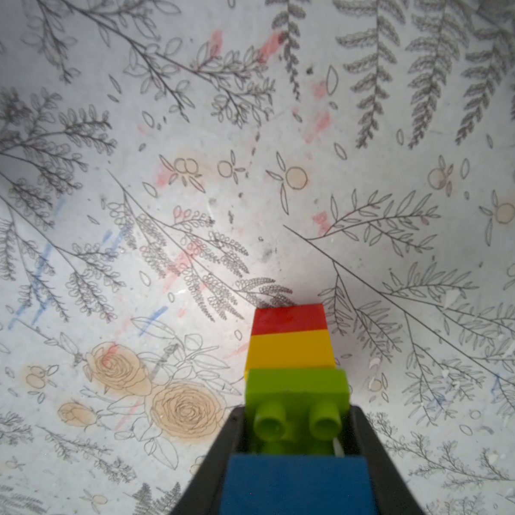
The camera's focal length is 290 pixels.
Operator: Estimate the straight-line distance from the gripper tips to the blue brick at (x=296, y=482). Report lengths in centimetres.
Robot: 3.1 centimetres
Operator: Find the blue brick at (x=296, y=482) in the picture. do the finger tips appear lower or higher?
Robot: Higher
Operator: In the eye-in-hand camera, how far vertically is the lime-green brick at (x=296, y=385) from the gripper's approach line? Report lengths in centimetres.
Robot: Up by 1.6 centimetres
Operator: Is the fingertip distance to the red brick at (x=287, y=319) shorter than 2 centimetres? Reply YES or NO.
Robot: NO
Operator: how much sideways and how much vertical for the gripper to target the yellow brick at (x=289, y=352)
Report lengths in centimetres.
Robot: Left by 0.3 centimetres, up by 1.2 centimetres
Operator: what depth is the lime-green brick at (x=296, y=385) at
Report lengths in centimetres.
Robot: 8.8 centimetres
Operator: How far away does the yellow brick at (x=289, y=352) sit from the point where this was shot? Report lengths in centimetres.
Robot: 10.5 centimetres
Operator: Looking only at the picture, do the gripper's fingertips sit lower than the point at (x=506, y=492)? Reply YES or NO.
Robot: NO
